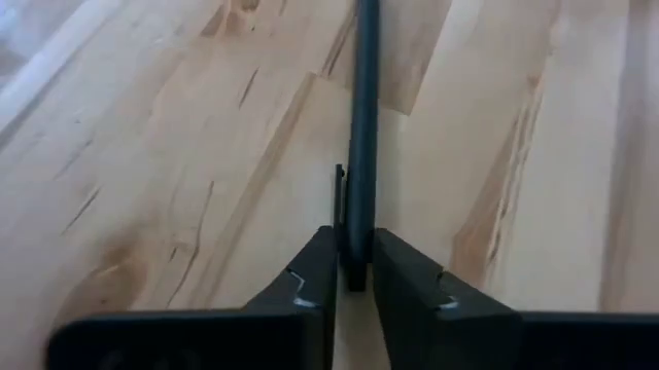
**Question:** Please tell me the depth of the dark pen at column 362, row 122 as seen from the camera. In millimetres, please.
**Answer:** around 96 mm

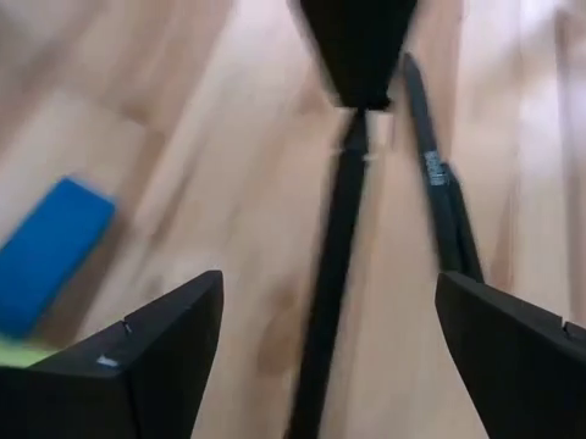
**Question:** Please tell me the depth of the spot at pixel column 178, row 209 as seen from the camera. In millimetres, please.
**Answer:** around 143 mm

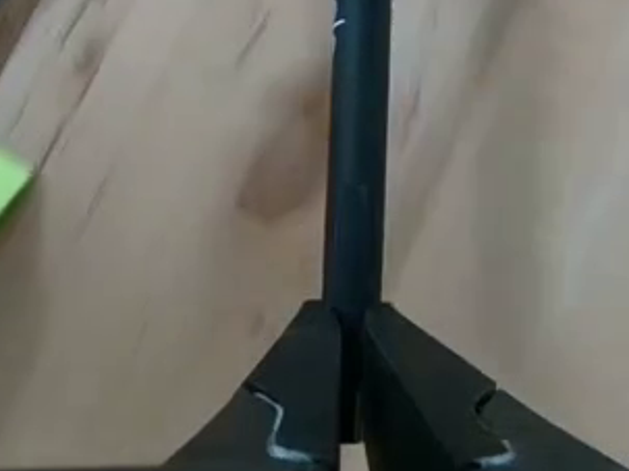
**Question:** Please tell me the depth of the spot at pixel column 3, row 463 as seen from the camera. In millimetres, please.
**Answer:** around 140 mm

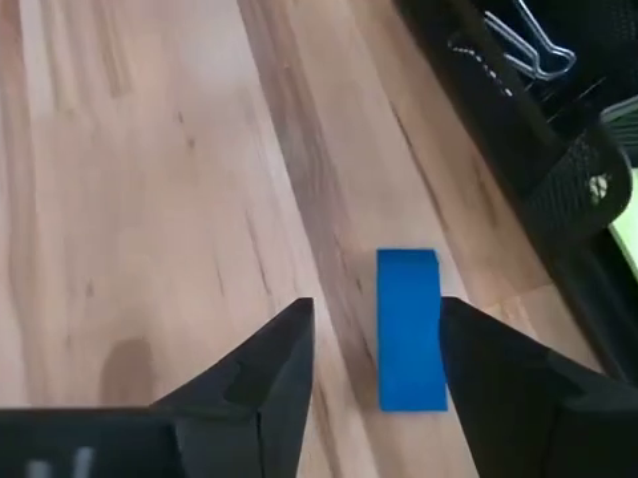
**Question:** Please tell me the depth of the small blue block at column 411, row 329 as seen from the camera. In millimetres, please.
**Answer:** around 124 mm

